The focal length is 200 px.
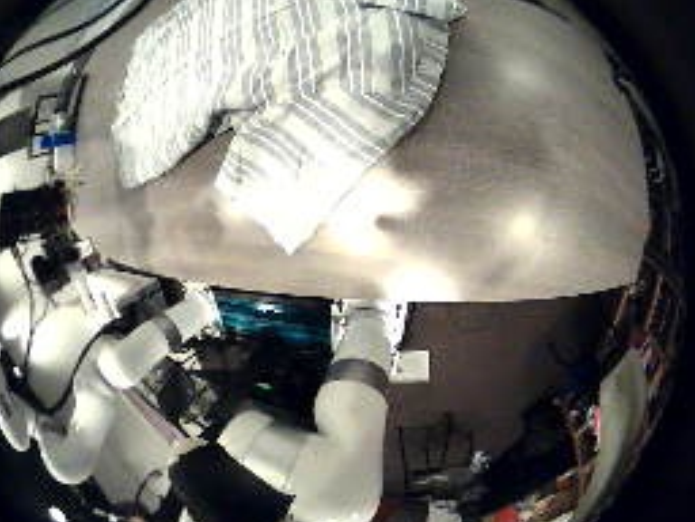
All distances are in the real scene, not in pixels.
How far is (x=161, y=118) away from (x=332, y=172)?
0.35 m

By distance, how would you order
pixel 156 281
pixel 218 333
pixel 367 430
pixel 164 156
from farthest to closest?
pixel 156 281
pixel 218 333
pixel 164 156
pixel 367 430

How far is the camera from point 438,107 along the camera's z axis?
0.624 ft

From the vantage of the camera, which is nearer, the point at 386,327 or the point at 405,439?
the point at 386,327

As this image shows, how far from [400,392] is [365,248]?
5.015 feet

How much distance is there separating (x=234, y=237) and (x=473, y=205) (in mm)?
334

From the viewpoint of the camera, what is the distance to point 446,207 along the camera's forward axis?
0.23 meters

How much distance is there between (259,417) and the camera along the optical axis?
0.580ft

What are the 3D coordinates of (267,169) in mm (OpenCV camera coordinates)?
(-100, -120, 240)

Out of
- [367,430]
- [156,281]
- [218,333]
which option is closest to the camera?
[367,430]

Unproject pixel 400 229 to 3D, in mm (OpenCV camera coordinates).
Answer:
(64, -37, 245)

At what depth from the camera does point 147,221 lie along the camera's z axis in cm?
32.9

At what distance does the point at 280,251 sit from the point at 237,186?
11.2cm

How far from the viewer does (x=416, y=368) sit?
1235mm

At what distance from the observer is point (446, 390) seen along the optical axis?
1.28m

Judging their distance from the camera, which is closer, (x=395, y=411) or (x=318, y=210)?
(x=318, y=210)

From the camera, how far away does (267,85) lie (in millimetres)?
177

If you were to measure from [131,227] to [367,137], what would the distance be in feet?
1.97

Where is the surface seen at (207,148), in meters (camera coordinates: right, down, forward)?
(-0.213, -0.185, 0.253)

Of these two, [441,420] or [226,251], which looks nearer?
[226,251]

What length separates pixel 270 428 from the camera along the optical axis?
0.544 feet

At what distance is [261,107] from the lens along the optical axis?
0.20 m

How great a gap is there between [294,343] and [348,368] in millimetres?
245
